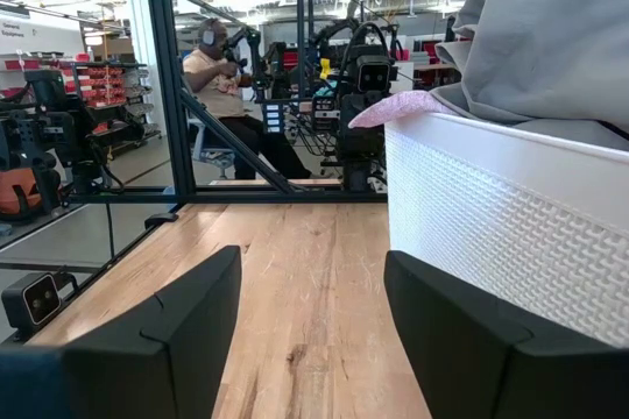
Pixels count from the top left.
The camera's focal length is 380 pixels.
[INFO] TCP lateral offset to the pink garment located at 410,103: right by 82 millimetres
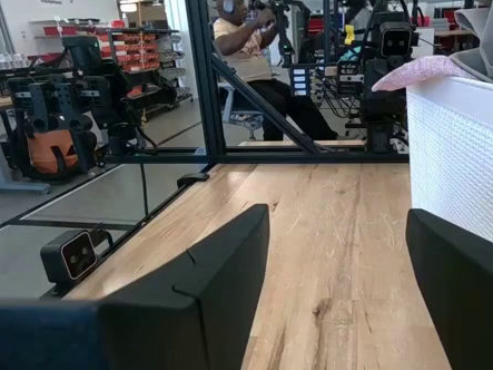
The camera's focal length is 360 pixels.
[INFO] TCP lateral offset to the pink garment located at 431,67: right by 83 millimetres
